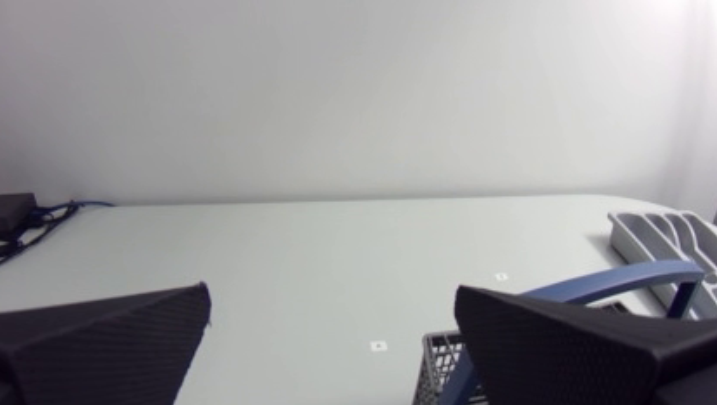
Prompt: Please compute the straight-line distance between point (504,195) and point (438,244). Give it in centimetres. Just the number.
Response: 28.6

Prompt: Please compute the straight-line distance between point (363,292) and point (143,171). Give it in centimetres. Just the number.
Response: 49.9

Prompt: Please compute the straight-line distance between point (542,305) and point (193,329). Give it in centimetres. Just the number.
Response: 9.0

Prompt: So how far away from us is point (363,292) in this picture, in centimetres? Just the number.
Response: 52.3

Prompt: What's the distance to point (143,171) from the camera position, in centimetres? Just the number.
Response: 69.4

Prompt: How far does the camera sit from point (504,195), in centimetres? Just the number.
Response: 83.1

